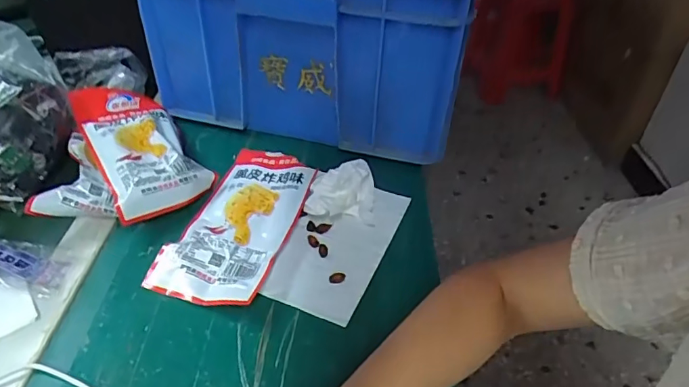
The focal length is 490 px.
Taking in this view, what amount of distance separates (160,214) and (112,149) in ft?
0.297

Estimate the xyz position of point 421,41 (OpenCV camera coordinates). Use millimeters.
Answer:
(77, -152, 493)

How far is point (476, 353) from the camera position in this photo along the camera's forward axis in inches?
13.40

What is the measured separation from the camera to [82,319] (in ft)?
1.266

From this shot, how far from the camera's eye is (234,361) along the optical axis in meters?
0.364

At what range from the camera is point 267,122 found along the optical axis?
22.90 inches

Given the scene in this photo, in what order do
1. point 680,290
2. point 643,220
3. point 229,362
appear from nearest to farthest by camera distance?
1. point 680,290
2. point 643,220
3. point 229,362

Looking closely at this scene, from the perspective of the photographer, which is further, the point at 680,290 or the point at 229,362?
the point at 229,362

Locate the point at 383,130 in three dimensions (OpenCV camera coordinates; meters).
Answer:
(0.058, -0.094, 0.734)

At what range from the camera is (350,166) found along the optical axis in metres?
0.475

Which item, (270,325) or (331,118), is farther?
(331,118)

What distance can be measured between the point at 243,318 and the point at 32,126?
1.043 ft

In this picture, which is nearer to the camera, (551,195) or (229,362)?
(229,362)

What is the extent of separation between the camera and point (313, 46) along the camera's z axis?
50.0cm

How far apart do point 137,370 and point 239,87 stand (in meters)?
0.318

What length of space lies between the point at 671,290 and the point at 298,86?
408 mm

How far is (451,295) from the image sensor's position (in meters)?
0.353

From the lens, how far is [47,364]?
353mm

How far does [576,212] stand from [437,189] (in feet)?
1.401

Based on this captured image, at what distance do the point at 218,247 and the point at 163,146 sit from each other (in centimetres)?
13.1

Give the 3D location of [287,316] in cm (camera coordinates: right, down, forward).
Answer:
(-4.5, 9.8, 39.4)

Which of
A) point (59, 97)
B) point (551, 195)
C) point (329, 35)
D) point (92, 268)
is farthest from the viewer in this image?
point (551, 195)

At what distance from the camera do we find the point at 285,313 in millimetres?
397
